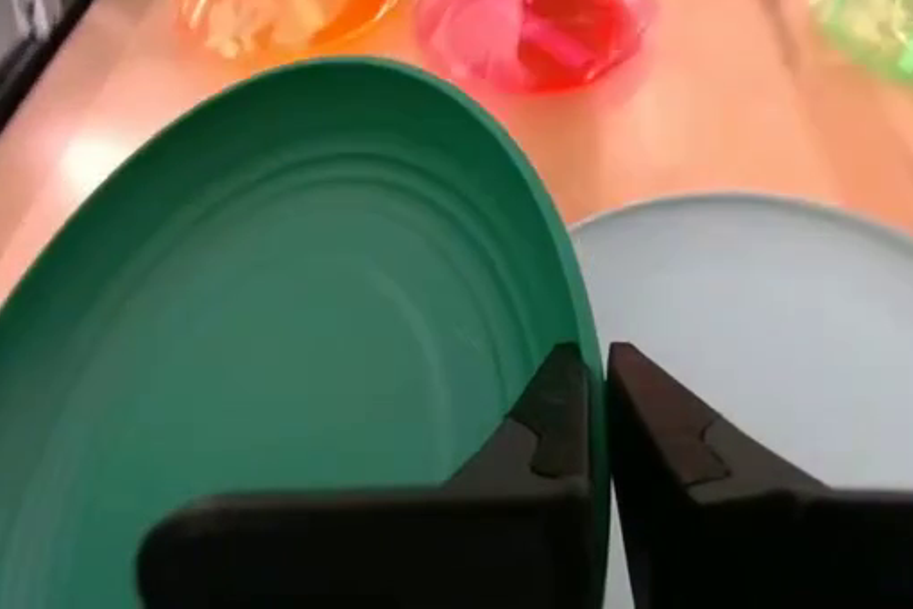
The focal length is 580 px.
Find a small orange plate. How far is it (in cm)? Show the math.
Position in the image: (269, 15)
Opposite edges: (178, 14), (383, 14)
Span in pixels = 383 − 178 = 205 px
Actual span ≈ 14.3 cm
Distance from the camera = focal length × actual span / span in pixels = 580 × 14.3 / 205 = 40.5 cm
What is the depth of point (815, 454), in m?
0.215
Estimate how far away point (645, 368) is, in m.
0.094
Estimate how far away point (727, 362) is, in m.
0.237
